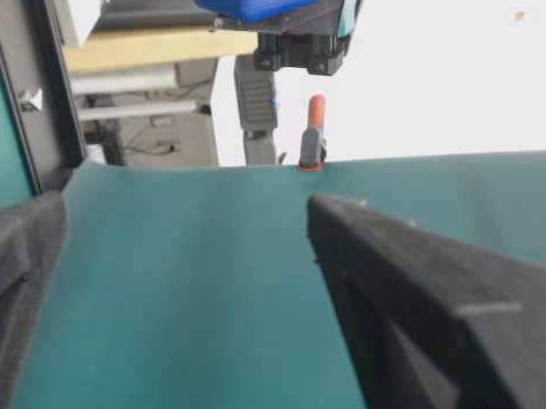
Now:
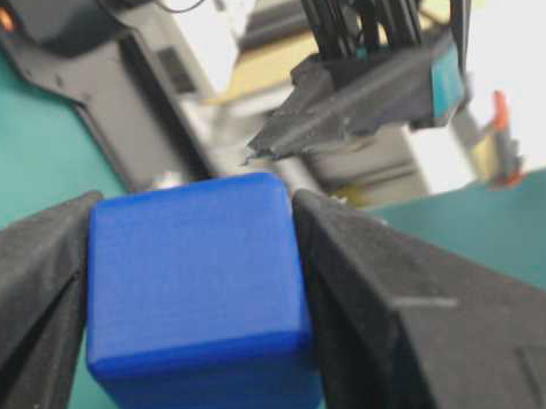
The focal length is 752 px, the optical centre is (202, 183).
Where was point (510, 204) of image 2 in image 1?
[313, 182]
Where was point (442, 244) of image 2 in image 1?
[256, 201]
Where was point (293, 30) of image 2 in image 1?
[135, 24]
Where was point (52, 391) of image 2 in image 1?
on the gripper
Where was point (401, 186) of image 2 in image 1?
hidden
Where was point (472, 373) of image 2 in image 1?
on the gripper
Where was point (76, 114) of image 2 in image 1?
out of view
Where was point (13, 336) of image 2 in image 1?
on the gripper
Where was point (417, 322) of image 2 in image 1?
on the gripper
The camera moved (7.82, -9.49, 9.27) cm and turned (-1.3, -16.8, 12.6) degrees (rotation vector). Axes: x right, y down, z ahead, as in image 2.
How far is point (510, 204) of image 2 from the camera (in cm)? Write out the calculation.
In image 1: (313, 182)
Lens distortion: small
With the camera's turn undone = (313, 182) rotated by (1.3, 16.8, -12.6) degrees = (549, 112)
Shift in y = 112 − 204 = -92 px
Pixels from centre = 112 − 183 = -71 px
Depth = (focal length × move down − pixels from centre × move ahead) ÷ shift = (752 × (-9.49) − (-71) × 9.27) ÷ (-92) = (-7136.48 − (-658.17)) ÷ (-92) = -6478.31 ÷ (-92) = 70.4 cm
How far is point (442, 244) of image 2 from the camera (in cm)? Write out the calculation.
In image 1: (256, 201)
Lens distortion: small
With the camera's turn undone = (256, 201) rotated by (1.3, 16.8, -12.6) degrees = (488, 146)
Shift in y = 146 − 244 = -98 px
Pixels from centre = 146 − 183 = -37 px
Depth = (focal length × move down − pixels from centre × move ahead) ÷ shift = (752 × (-9.49) − (-37) × 9.27) ÷ (-98) = (-7136.48 − (-342.99)) ÷ (-98) = -6793.49 ÷ (-98) = 69.3 cm
